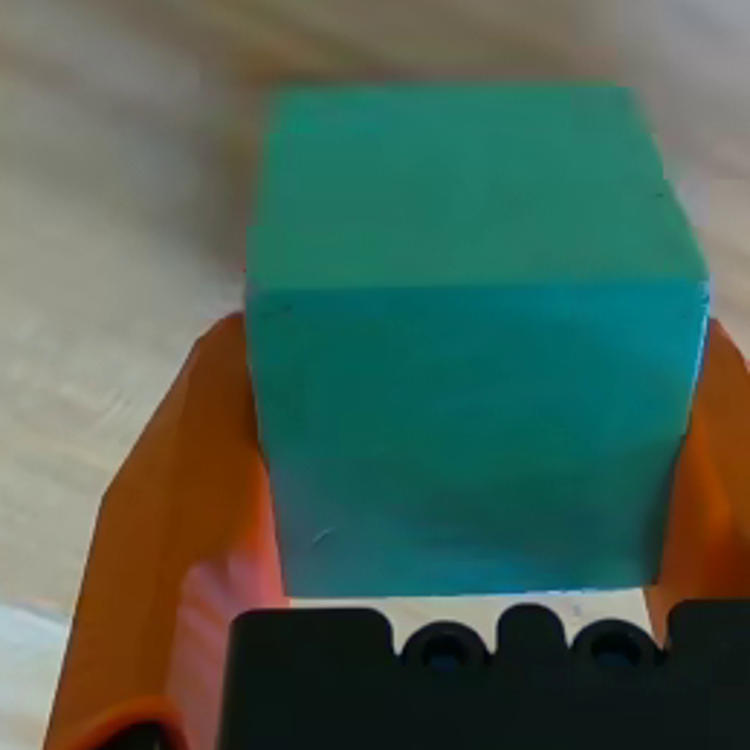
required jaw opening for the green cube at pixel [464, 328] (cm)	4.1
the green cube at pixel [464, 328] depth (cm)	10.0
